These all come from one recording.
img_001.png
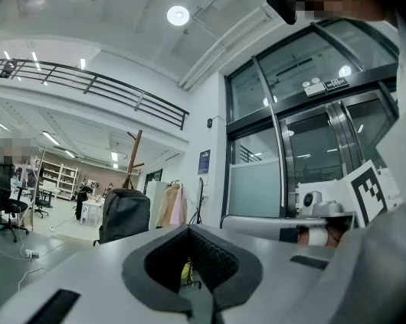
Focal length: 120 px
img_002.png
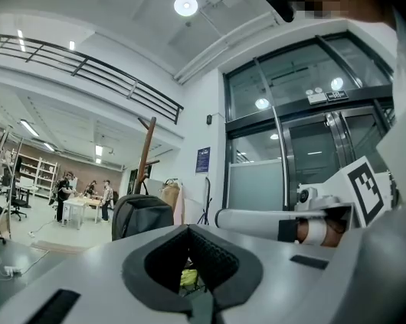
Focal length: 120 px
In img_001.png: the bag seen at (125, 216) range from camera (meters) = 0.53
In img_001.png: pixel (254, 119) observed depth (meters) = 1.89
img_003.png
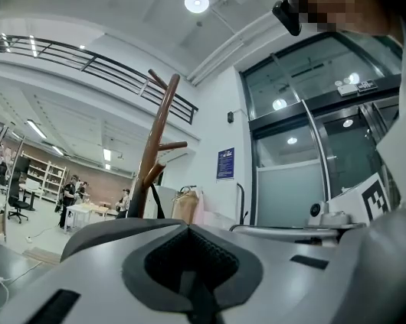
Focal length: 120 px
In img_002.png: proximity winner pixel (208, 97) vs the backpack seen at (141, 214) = backpack seen at (141, 214)
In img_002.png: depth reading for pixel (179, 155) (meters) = 2.62
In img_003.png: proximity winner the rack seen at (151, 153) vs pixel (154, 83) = rack seen at (151, 153)
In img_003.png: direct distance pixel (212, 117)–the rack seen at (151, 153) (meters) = 2.32
